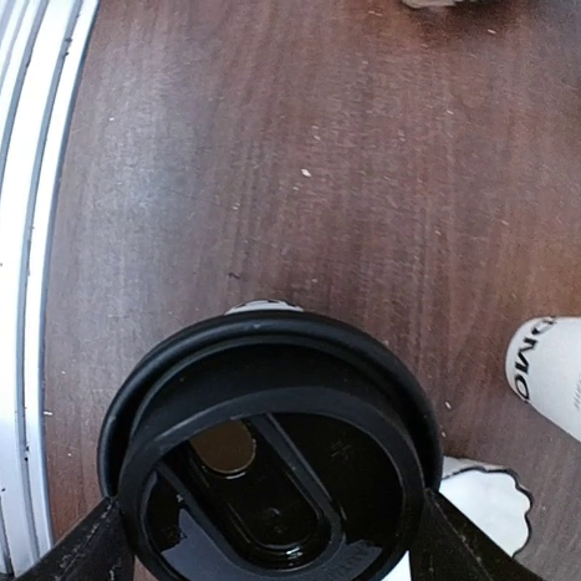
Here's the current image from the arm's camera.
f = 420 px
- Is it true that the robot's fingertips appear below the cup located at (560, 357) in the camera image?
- Yes.
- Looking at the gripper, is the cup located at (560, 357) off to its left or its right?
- Right.
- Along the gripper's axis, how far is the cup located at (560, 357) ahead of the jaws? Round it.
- Approximately 11cm.
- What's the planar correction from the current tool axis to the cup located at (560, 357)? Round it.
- Right 17cm / down 3cm.
